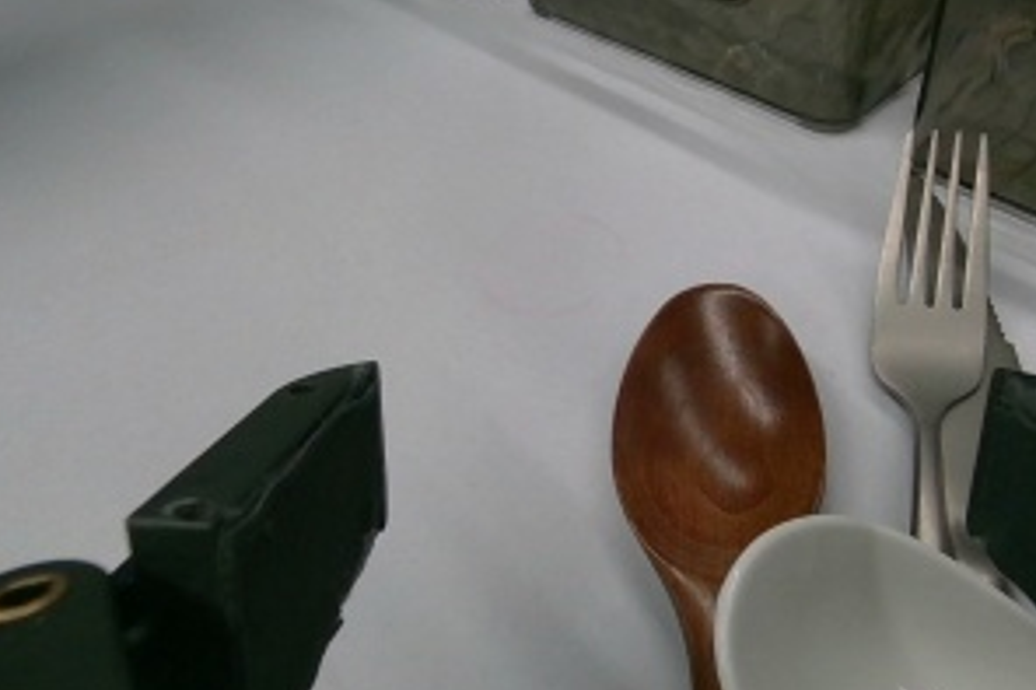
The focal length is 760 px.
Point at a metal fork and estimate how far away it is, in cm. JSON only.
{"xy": [929, 334], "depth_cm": 16.4}
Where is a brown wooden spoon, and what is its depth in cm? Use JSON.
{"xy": [719, 418], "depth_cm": 14.6}
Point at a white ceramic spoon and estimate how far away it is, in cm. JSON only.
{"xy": [894, 670], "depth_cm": 10.9}
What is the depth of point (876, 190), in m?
0.206
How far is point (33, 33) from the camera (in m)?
0.341
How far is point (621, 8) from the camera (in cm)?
25.8
